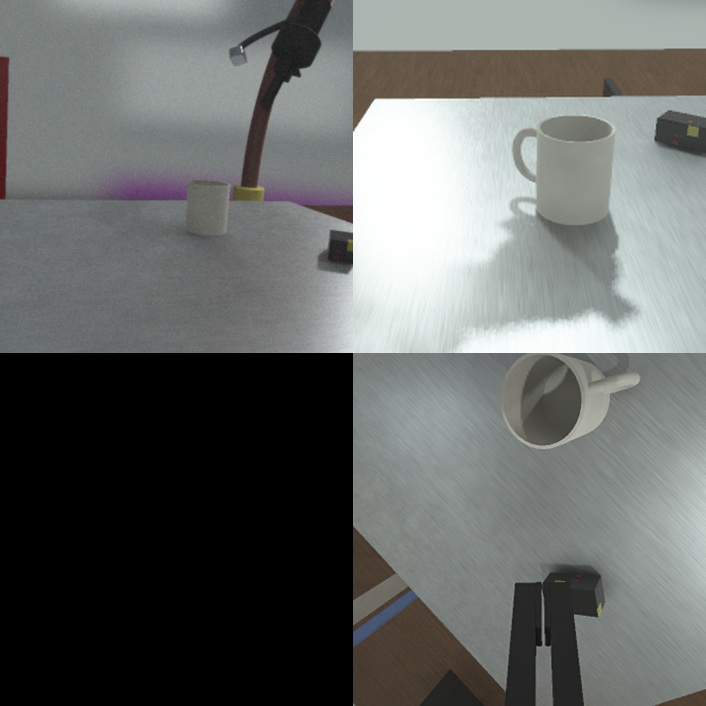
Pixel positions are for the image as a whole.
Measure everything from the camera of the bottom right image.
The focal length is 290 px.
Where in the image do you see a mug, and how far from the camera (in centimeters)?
(555,398), 31.2 centimeters

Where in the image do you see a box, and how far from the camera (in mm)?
(582,592), 367 mm

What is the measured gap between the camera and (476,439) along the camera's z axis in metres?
0.387

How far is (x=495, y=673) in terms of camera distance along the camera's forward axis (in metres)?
0.582

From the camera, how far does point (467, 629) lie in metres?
0.566

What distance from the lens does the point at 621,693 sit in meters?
0.453

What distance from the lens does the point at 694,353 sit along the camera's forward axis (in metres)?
0.244

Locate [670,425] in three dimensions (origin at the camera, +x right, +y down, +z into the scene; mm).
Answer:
(142, -104, 276)

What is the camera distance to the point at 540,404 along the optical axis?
1.038 ft

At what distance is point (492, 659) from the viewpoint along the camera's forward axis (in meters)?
0.568

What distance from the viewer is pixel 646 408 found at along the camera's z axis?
28.0 cm
